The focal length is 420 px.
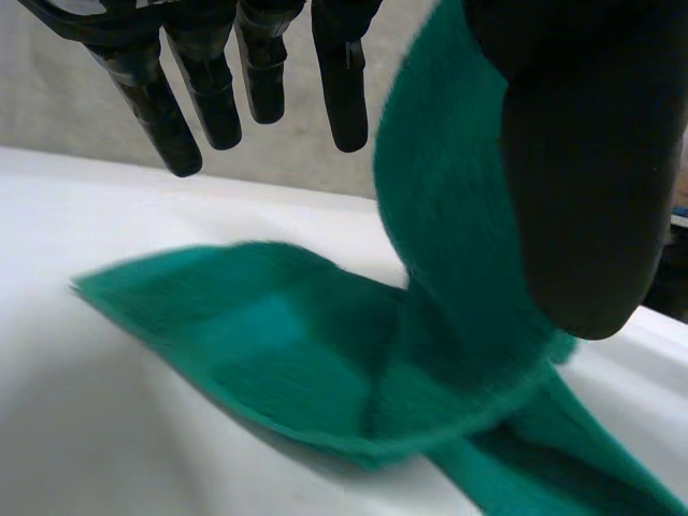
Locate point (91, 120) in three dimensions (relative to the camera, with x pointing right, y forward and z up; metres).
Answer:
(-0.350, 0.578, 0.195)

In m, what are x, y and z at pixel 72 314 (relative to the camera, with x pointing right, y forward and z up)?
(-0.133, 0.204, -0.026)

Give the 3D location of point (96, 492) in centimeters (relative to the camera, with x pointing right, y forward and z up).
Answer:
(-7.3, 12.2, -6.7)

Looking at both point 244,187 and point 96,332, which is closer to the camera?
point 96,332

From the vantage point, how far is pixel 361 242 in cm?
50.0

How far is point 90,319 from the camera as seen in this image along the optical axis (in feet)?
0.667

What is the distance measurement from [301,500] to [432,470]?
58 mm

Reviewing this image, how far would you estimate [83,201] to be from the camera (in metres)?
0.379

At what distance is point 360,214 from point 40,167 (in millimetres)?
430

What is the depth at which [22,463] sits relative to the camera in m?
0.125

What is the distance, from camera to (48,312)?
0.201m

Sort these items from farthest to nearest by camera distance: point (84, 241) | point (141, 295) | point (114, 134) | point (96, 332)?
point (114, 134) > point (84, 241) > point (141, 295) > point (96, 332)

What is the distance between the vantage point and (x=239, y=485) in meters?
0.138

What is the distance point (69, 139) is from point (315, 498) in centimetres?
61.6

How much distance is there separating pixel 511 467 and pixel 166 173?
0.607m

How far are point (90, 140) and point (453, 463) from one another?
0.629 meters

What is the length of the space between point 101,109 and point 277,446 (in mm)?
595

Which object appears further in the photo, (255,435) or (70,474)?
(255,435)

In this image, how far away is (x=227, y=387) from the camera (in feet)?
0.592

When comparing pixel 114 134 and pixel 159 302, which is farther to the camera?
pixel 114 134

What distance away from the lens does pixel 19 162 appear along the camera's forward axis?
0.467 m

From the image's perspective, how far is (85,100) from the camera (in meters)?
0.564

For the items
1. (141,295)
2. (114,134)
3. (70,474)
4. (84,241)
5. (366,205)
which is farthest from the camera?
(366,205)
